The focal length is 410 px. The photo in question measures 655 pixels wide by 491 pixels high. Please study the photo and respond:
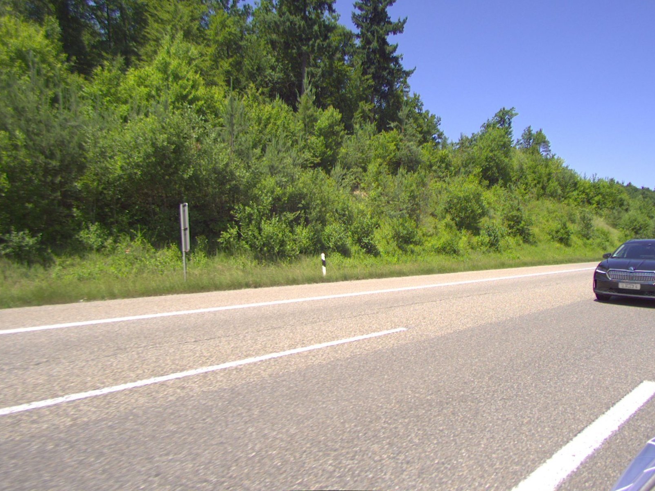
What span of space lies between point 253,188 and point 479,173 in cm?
3430

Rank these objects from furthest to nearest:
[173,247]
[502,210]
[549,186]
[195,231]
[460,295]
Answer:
[549,186] → [502,210] → [195,231] → [173,247] → [460,295]

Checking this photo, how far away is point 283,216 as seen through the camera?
19.3 m

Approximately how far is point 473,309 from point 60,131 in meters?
14.0

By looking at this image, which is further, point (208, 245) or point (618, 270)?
point (208, 245)

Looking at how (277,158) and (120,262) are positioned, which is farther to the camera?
(277,158)

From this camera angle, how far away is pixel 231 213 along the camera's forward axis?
16299 mm

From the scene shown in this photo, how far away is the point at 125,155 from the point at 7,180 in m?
3.60

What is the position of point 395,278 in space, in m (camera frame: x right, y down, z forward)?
(2.71, 1.27, 16.07)

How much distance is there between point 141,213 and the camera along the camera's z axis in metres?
16.4

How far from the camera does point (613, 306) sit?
941 cm

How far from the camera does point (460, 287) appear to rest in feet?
42.6

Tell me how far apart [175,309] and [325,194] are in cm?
1448

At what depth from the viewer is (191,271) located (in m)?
12.8

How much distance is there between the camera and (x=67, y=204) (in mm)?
15501

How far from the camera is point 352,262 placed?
66.7 feet

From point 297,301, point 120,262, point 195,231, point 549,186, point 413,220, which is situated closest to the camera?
point 297,301

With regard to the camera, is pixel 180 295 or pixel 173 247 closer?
pixel 180 295

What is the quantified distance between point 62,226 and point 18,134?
10.1ft

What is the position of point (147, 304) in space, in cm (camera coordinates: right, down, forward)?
(-422, 132, 961)

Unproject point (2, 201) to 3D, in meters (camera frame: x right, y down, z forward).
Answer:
(-11.57, -1.52, 14.65)

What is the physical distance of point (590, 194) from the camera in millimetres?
68371

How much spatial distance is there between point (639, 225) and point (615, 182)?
13.1 meters
